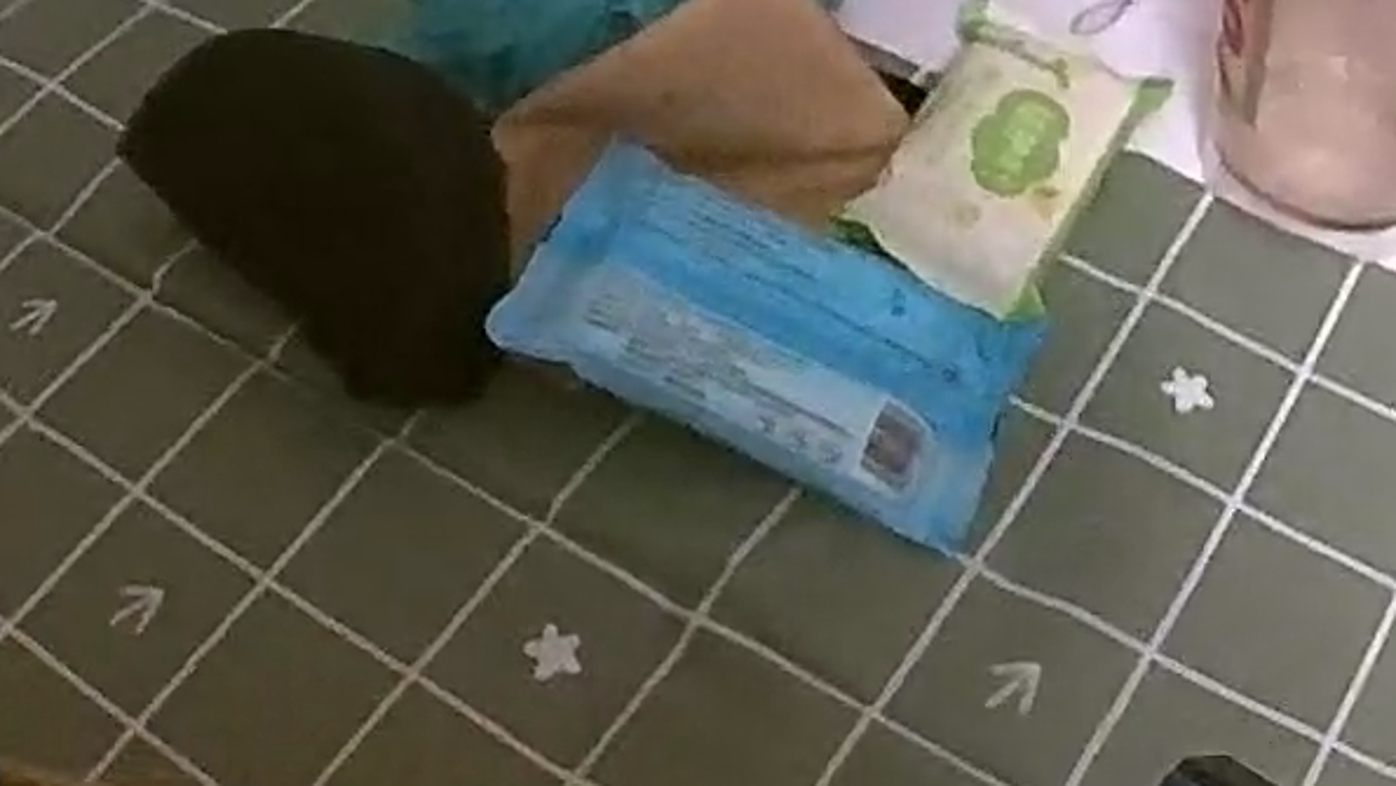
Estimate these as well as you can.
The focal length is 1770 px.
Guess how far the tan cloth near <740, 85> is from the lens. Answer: Close to 44.3 cm.
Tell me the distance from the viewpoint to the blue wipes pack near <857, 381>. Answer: The depth is 41.9 cm.
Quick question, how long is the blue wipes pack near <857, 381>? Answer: Looks like 12.0 cm.
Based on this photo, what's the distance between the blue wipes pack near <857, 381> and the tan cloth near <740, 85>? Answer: My estimate is 8.3 cm.
